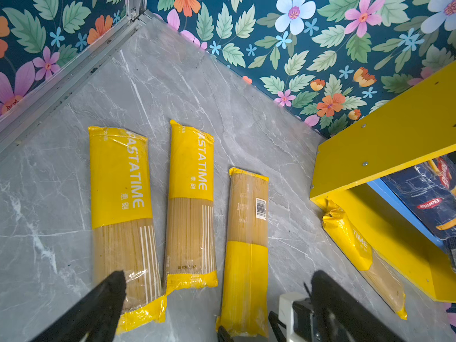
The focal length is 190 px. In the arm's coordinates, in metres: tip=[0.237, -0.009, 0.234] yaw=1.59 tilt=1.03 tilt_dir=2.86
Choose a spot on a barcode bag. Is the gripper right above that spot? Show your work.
Barcode bag: pixel (249, 213)
Where the gripper would land: (153, 284)
Error right in the picture: about 0.155 m
Error up in the picture: about 0.106 m
Picture right, in the arm's axes = (cos(yaw), sin(yaw)) = (cos(1.59), sin(1.59)) = (-0.019, 1.000)
Picture up, in the arm's axes = (-sin(yaw), cos(yaw)) = (-1.000, -0.019)
Move = error right * picture right + error up * picture up = 0.155 * (-0.019, 1.000) + 0.106 * (-1.000, -0.019) = (-0.109, 0.153) m
Goal = tip + move = (0.237, -0.009) + (-0.109, 0.153) = (0.128, 0.144) m
Length of the move = sqrt((-0.109)^2 + 0.153^2) = 0.188 m
Lined up (within 0.02 m)? 0.188 >= 0.02, so no
